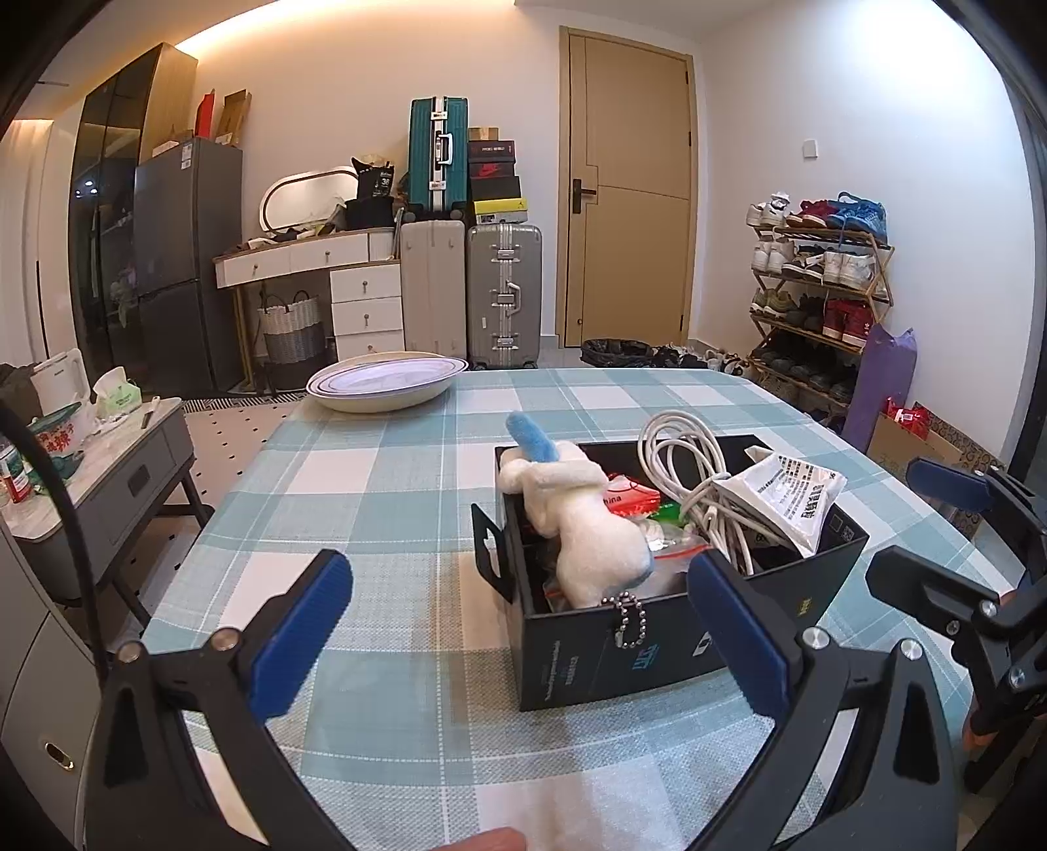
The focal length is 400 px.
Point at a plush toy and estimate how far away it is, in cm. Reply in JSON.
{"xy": [605, 556], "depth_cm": 13.7}
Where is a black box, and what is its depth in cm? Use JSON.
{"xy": [568, 660], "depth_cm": 13.2}
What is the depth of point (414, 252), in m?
1.644
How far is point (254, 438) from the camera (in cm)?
134.2
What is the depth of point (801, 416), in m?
0.475
